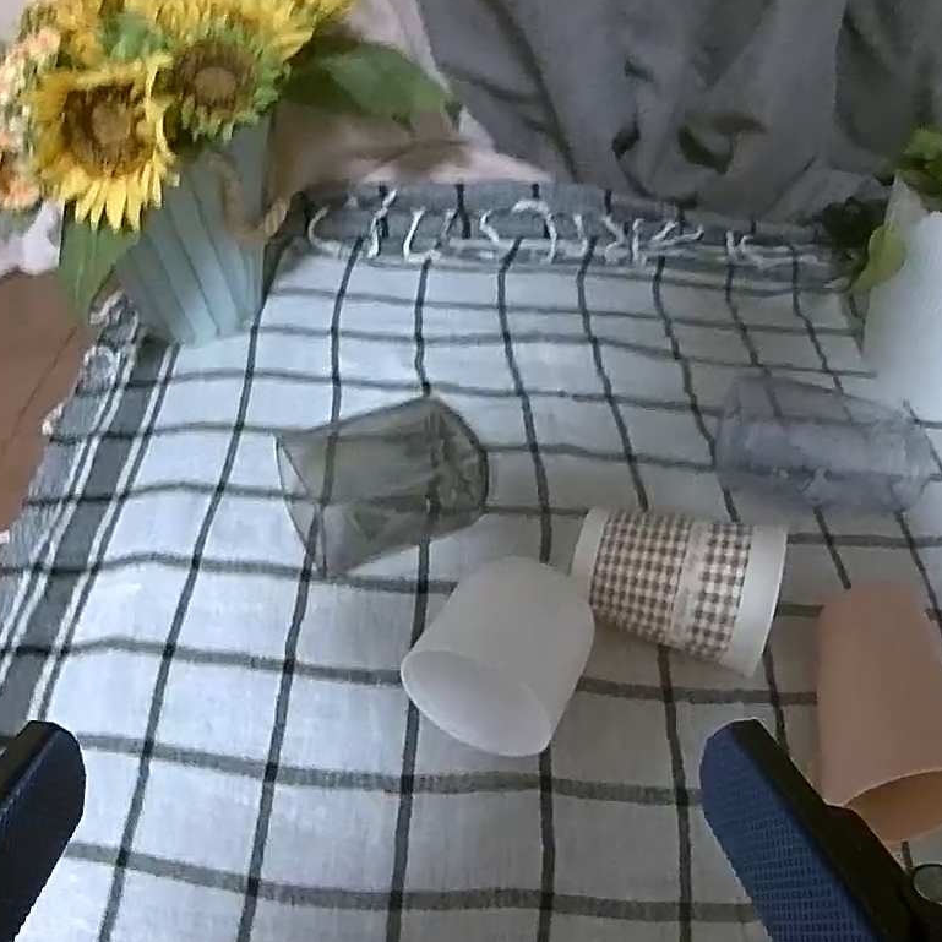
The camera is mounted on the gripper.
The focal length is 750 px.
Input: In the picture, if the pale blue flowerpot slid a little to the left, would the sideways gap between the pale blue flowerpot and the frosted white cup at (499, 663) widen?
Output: Yes.
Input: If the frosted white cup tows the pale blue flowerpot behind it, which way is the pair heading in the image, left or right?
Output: Right.
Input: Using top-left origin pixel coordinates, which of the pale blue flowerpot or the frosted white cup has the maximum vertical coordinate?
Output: The frosted white cup.
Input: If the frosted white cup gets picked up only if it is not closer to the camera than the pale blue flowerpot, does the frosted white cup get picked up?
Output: No.
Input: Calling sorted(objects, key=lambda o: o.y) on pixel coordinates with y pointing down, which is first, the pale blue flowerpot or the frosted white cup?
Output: The pale blue flowerpot.
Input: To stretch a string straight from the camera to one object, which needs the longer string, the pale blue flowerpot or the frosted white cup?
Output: The pale blue flowerpot.
